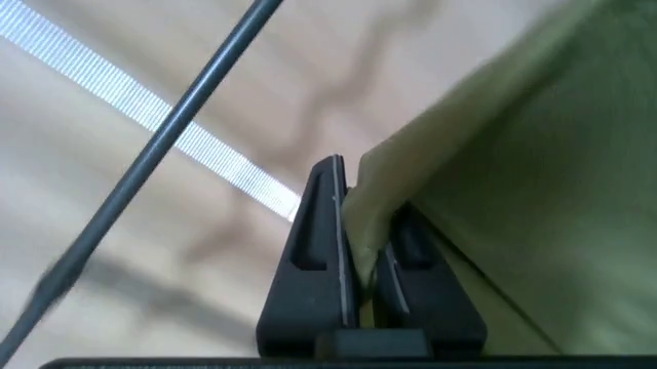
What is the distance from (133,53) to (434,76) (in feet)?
1.84

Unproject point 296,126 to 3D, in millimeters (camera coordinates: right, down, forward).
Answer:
(-52, -111, 647)

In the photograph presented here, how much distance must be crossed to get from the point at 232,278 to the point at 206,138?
0.31 meters

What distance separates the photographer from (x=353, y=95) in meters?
0.68

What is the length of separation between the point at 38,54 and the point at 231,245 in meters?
0.44

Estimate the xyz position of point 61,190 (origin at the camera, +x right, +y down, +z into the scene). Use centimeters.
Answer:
(-42.8, 0.9, 54.7)

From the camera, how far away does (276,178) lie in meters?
0.66

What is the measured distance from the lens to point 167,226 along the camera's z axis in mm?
633

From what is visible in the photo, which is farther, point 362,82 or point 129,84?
point 362,82

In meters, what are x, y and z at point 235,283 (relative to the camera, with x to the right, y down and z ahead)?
(-0.186, 0.210, 0.714)

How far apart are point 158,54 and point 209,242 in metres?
0.36

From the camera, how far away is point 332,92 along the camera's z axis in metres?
0.65

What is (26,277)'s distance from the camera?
0.57m

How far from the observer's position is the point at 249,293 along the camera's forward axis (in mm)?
742

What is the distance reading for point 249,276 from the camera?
2.412 ft

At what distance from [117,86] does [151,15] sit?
12.0 cm

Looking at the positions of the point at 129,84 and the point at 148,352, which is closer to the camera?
the point at 129,84

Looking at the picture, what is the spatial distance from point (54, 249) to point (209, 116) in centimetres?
35.0

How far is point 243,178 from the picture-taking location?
63.0 cm

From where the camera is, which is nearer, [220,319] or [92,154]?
[92,154]

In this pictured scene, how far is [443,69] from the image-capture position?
2.319 ft
